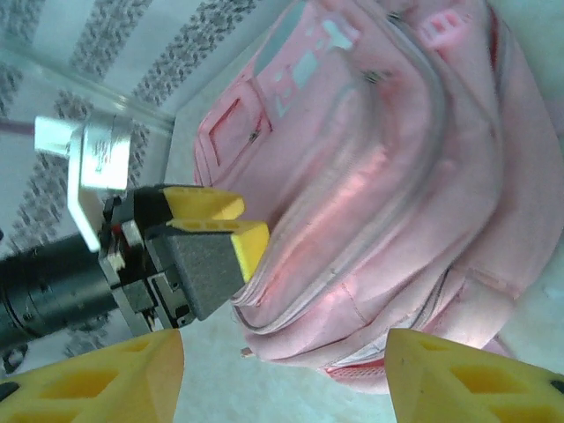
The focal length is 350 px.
Can you tell how far the spot at (287, 257) is from the camera? (Unit: cm)
About 26 cm.
Can you tell how far the spot at (179, 378) is from the camera? (Unit: cm)
About 9 cm.
Can you tell how far the spot at (561, 214) is from the camera? (Unit: cm)
About 21 cm.
Can you tell how far the spot at (546, 278) is from the camera? (Unit: cm)
About 22 cm.
Can you tell how far the spot at (397, 81) is from the camera? (Unit: cm)
About 24 cm.
Can you tell how far the spot at (422, 226) is from the camera? (Unit: cm)
About 20 cm.
Estimate the real-world distance between the spot at (546, 278) and the spot at (422, 226). (Unit: cm)
~9 cm
